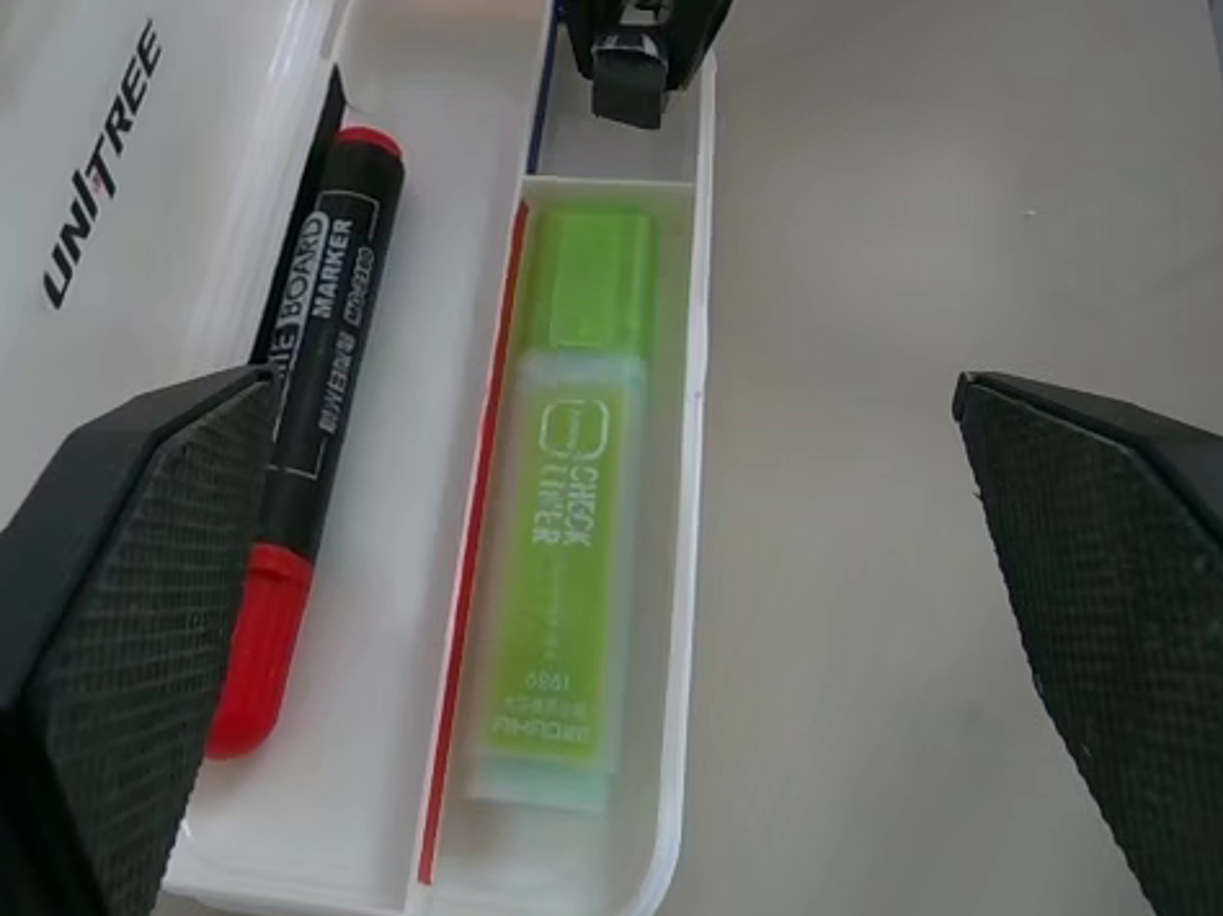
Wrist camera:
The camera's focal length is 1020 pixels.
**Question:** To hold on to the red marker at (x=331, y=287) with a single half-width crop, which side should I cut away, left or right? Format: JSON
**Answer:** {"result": "right"}

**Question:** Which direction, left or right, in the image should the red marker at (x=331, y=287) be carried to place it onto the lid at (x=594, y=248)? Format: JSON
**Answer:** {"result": "right"}

